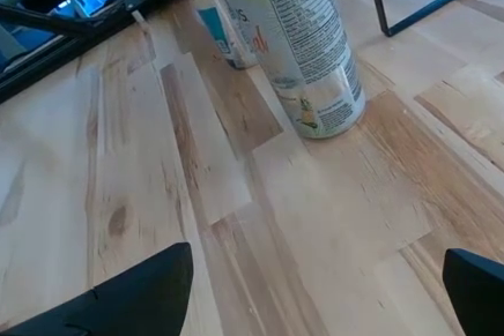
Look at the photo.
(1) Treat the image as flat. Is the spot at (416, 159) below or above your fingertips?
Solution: above
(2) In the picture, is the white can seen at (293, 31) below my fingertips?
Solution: no
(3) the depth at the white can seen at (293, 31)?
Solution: 20.6 centimeters
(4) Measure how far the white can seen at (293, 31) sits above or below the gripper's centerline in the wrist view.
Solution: 6.9 centimeters up
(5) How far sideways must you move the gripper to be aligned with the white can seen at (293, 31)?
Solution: 0.9 centimeters to the left
